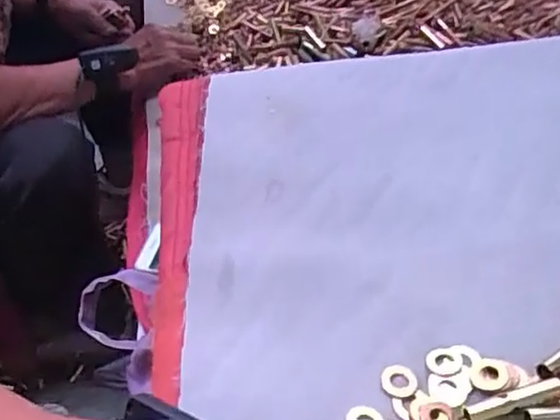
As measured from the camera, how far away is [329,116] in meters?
0.426

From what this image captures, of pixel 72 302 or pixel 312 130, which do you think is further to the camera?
pixel 72 302

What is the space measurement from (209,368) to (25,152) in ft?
1.643

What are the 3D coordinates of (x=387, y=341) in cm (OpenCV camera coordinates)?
(5.1, 6.2, 30.7)

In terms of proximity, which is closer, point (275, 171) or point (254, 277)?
point (254, 277)

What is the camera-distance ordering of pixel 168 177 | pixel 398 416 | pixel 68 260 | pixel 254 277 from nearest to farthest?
pixel 398 416 → pixel 254 277 → pixel 168 177 → pixel 68 260

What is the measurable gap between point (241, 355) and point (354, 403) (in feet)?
0.186

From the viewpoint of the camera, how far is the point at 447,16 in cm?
80.4

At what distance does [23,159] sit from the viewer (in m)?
0.712

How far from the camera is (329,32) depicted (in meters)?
0.825

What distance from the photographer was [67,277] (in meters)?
0.739

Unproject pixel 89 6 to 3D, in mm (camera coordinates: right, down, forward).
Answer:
(-285, -305, 943)

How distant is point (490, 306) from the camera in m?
0.325

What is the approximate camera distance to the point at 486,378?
293 millimetres

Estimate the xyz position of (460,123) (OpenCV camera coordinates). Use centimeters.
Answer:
(11.5, -5.6, 41.0)

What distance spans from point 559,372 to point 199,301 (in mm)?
170

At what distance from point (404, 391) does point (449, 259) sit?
0.083m

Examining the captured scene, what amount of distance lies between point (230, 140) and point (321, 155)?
0.058 metres

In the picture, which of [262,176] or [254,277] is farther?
[262,176]

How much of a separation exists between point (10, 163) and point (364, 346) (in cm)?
53.5

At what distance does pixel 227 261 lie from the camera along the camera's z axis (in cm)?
33.9

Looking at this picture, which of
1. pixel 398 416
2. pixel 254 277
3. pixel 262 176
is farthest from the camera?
pixel 262 176

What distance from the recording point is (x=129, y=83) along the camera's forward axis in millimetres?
874
